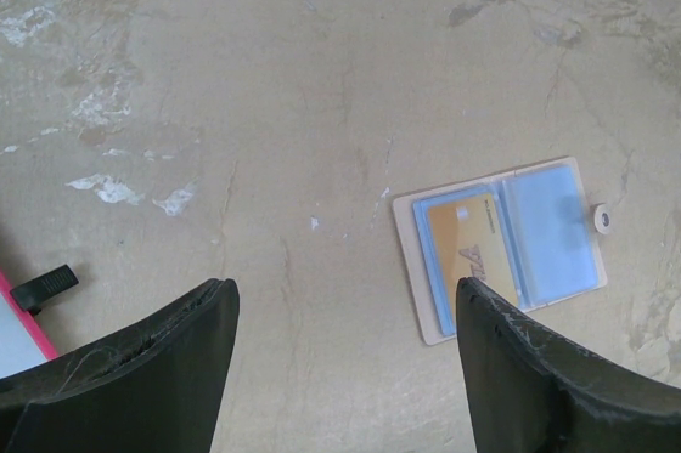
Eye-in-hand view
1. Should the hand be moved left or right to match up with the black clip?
Confirmed: left.
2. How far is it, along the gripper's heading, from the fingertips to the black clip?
Estimated 6.7 centimetres.
